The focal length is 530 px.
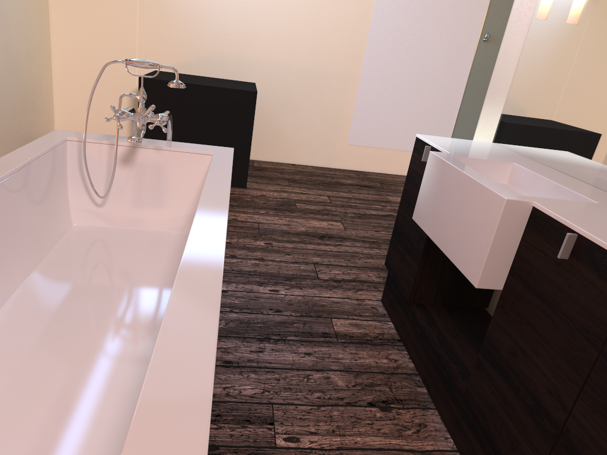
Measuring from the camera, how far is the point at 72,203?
2.31 m

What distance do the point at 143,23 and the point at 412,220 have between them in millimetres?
3664

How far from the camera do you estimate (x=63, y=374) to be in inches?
53.6

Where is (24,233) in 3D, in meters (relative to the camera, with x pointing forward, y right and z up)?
(1.83, -0.97, 0.05)

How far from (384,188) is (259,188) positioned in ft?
4.12

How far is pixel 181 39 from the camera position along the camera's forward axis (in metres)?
4.82

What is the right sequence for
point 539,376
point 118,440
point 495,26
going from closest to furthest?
point 118,440 < point 539,376 < point 495,26

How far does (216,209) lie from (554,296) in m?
0.96

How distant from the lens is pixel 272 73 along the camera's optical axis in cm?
502

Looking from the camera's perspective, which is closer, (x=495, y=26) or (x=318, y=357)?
(x=318, y=357)

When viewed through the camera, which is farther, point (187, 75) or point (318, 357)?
point (187, 75)

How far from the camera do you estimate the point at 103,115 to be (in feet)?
16.4

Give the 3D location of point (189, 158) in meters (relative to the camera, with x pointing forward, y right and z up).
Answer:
(2.35, -0.51, 0.40)

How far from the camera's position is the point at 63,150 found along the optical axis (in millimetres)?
2228

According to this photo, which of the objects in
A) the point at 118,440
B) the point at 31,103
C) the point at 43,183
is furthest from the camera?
the point at 31,103

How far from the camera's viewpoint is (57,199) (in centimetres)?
217

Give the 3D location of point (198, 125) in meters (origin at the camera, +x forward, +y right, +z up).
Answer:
(4.05, -0.81, 0.95)

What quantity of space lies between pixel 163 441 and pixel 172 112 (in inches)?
143

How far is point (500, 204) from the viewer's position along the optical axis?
4.57ft

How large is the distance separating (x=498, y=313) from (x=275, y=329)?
3.44ft

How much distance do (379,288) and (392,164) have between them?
116 inches

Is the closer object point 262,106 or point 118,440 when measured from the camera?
point 118,440

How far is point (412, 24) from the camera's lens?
4.97m
